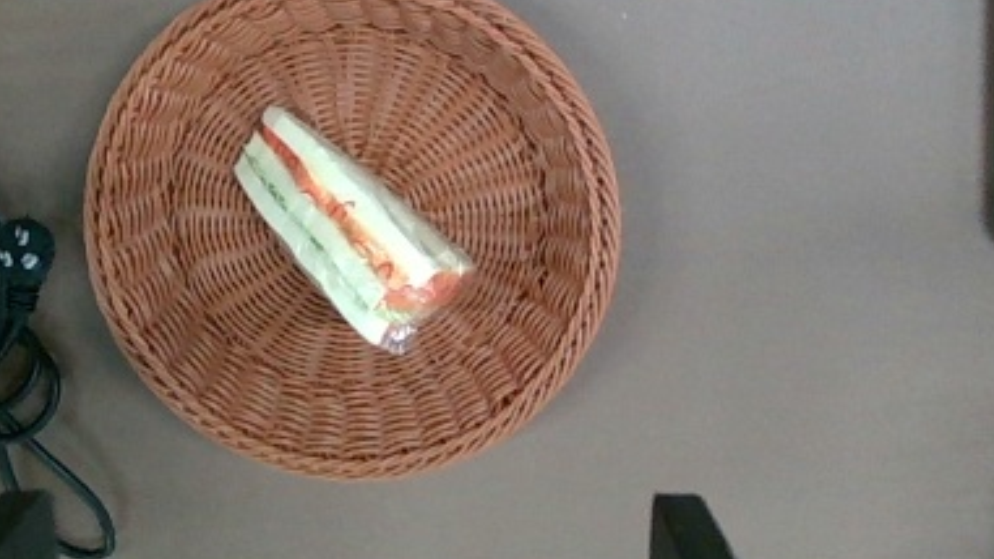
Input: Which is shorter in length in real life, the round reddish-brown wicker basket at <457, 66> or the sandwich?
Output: The sandwich
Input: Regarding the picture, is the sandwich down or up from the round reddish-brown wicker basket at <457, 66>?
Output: Down
